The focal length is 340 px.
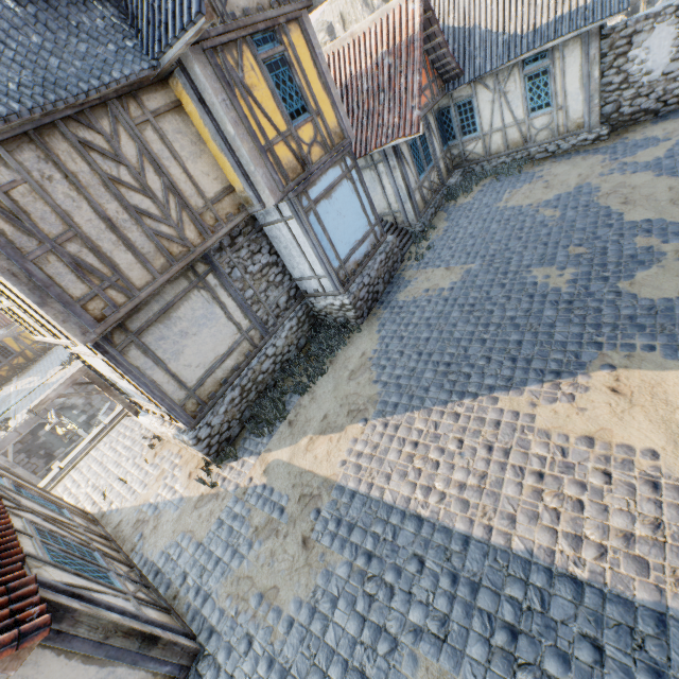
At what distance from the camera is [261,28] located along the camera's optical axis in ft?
23.7

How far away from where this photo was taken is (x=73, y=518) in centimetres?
741

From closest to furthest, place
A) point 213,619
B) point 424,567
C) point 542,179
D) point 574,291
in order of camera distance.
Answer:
point 424,567
point 213,619
point 574,291
point 542,179

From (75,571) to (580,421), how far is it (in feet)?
25.5

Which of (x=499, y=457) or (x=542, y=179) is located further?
(x=542, y=179)

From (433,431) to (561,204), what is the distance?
327 inches

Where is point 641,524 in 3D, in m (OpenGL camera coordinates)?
(3.66, -2.25, -4.12)

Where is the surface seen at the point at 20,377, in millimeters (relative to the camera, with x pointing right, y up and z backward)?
(-22024, -2602, -23453)

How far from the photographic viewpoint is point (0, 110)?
4.63 meters

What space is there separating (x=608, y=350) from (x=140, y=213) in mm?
8870

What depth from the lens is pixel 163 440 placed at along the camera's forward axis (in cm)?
997

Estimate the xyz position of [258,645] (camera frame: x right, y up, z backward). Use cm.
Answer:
(-119, -447, -496)

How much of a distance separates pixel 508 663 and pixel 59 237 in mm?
8442

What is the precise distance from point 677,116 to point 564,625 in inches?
587

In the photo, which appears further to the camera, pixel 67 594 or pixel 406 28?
pixel 406 28

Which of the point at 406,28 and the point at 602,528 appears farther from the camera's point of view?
the point at 406,28

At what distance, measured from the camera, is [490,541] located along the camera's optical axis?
183 inches

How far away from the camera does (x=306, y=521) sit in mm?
6086

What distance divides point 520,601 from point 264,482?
191 inches

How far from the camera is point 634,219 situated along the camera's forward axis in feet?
26.7

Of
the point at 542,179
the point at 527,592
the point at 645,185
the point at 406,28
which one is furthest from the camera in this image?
the point at 542,179

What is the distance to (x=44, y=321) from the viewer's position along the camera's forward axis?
6.09m

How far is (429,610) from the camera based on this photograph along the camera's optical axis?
14.4ft
